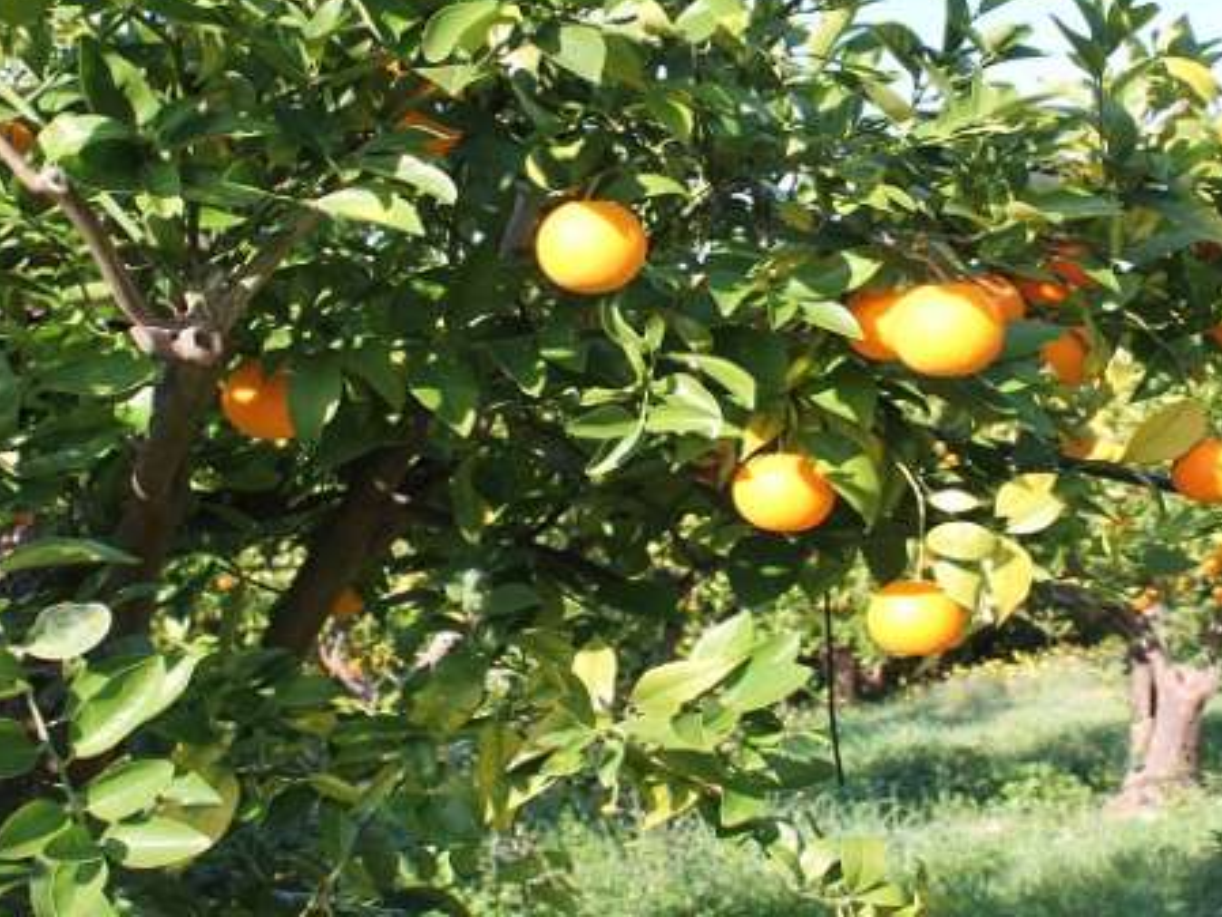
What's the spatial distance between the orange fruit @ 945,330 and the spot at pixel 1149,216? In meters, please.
Somewhere around 0.179m.
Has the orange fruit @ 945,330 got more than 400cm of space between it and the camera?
No
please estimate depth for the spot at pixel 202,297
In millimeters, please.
Depth: 1657mm.
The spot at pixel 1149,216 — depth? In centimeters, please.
Approximately 176.4cm.
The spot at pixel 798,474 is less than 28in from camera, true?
No
